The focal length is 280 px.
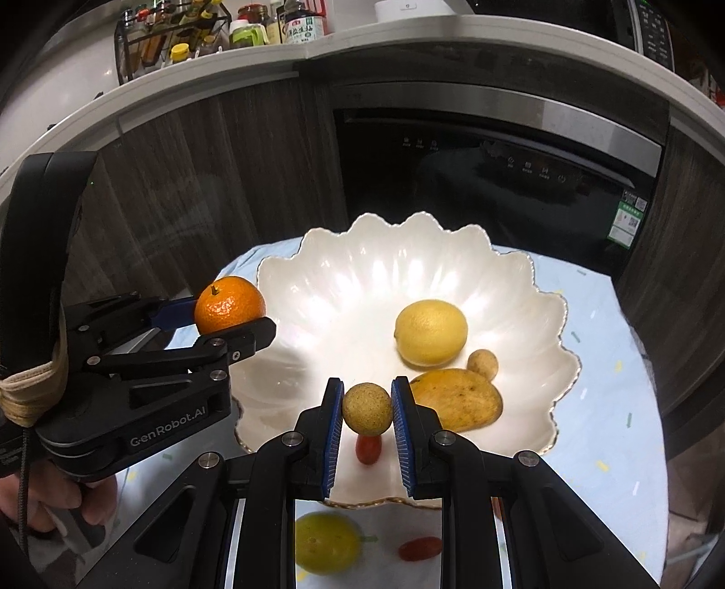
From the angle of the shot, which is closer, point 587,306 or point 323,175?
point 587,306

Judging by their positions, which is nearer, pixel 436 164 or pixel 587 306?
pixel 587 306

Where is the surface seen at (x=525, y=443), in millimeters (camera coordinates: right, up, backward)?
(97, -81, -137)

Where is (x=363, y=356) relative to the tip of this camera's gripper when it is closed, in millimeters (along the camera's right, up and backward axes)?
(-4, -4, -123)

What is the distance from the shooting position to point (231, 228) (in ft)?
1.53

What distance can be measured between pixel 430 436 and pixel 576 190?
0.41 m

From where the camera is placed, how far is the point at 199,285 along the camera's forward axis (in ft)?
1.52

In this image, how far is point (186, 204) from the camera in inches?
14.71

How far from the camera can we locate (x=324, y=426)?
0.274 ft

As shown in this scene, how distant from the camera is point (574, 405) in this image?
0.622ft

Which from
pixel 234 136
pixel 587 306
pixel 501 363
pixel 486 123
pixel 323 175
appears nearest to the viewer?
pixel 501 363

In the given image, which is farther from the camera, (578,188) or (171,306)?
(578,188)

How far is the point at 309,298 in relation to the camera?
278mm

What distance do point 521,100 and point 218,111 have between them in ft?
1.53

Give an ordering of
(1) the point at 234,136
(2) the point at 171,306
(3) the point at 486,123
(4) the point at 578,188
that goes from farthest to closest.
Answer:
1. (1) the point at 234,136
2. (3) the point at 486,123
3. (4) the point at 578,188
4. (2) the point at 171,306

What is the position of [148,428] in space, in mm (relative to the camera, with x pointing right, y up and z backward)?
(-70, -37, -63)

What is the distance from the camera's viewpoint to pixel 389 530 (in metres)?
0.15

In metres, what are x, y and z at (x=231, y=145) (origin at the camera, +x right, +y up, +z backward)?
(-0.236, 0.291, -0.383)

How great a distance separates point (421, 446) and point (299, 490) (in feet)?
0.12

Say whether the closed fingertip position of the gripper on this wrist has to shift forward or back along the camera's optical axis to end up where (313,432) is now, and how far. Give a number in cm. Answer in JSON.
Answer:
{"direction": "back", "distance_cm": 4.8}

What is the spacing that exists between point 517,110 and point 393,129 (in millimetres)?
226

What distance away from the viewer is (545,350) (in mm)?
188

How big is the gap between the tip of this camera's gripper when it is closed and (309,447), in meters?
0.06

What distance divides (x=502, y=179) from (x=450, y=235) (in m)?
0.20

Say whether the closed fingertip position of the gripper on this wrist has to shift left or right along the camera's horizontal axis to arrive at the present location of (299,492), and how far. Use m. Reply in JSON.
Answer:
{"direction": "left", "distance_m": 0.019}

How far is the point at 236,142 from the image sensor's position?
0.39 metres

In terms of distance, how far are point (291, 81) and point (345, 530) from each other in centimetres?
65.5
